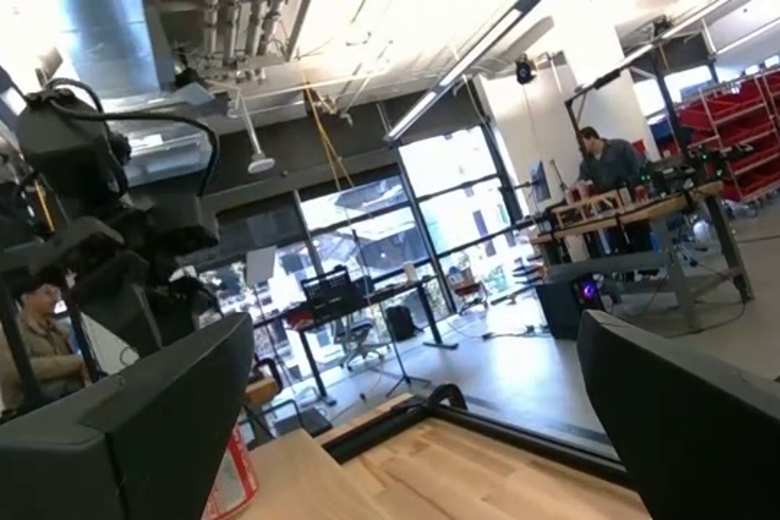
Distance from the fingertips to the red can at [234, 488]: 14 inches.
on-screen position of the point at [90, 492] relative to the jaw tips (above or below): Below.
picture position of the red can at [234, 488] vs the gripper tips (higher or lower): Lower.
